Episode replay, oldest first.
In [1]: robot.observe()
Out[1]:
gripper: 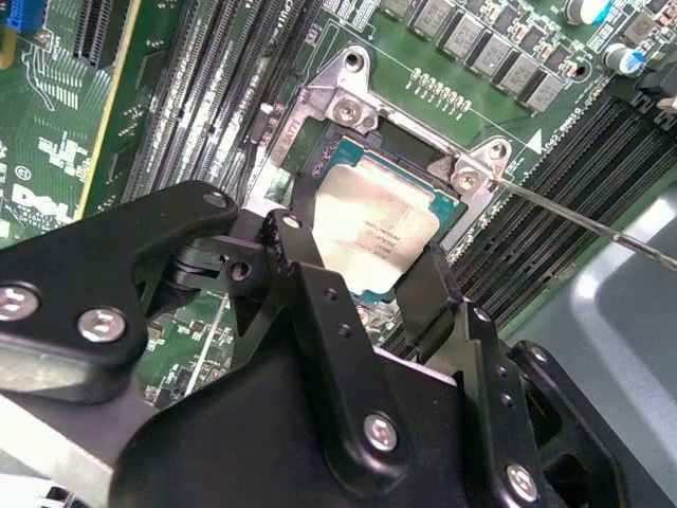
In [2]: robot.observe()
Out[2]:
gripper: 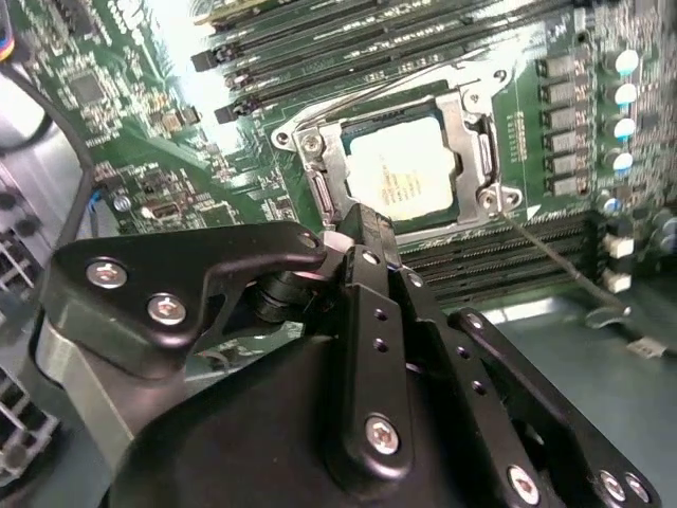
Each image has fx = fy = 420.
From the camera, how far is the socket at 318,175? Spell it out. Nineteen centimetres.
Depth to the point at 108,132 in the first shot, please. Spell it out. Eleven centimetres.
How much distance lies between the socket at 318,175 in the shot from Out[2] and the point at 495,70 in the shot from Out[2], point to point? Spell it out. Nine centimetres.
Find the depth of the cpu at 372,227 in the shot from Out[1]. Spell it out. Fourteen centimetres.
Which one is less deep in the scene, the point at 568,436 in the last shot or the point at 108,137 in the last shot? The point at 568,436 in the last shot.
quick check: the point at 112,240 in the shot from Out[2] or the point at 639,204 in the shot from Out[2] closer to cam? The point at 112,240 in the shot from Out[2].
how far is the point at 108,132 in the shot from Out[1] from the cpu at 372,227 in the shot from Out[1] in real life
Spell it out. Eight centimetres.
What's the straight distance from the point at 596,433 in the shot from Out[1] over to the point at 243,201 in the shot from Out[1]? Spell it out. Twelve centimetres.
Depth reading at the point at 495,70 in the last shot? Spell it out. Seventeen centimetres.
